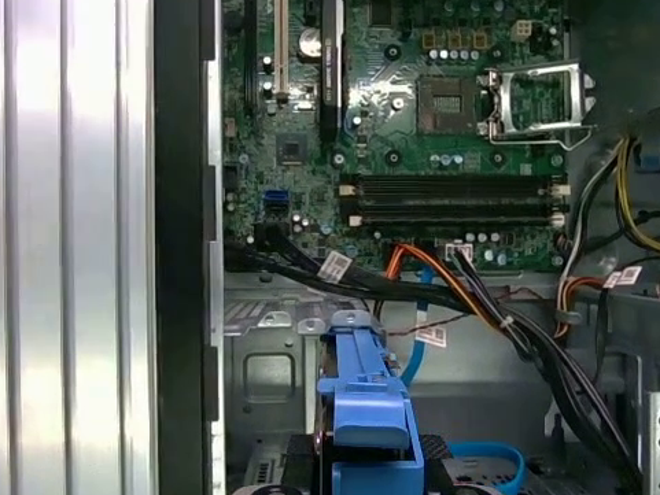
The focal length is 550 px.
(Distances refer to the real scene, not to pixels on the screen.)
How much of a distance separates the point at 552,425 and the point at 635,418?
8.7 cm

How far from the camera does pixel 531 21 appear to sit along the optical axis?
391 millimetres

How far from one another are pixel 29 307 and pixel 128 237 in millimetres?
88

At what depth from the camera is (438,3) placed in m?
0.389

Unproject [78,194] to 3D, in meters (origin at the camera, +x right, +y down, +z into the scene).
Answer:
(-0.183, -0.039, 0.394)

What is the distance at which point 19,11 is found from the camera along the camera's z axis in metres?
0.393

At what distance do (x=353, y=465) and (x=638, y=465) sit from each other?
0.215 metres

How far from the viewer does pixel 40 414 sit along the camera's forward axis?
392 millimetres

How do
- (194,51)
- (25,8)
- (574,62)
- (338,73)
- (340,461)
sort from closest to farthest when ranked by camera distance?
(340,461) → (194,51) → (338,73) → (574,62) → (25,8)

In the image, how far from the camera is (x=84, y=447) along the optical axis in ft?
1.292

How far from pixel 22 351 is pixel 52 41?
227 millimetres

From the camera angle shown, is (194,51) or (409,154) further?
(409,154)

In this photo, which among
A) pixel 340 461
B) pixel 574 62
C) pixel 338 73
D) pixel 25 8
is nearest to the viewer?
pixel 340 461

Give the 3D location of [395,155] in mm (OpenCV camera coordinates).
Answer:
(47, -65, 386)

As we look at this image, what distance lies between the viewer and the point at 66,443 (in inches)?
15.52

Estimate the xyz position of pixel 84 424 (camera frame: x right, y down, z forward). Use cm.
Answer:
(-18.0, 12.9, 39.4)

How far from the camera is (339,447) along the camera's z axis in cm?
13.7

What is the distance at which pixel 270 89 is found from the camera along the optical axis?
1.233 feet

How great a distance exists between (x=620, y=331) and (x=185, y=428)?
25.8cm

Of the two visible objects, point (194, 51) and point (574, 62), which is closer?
point (194, 51)

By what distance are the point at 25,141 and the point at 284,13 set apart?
209mm

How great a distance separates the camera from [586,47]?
37.7 centimetres

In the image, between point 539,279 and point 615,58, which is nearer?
point 615,58
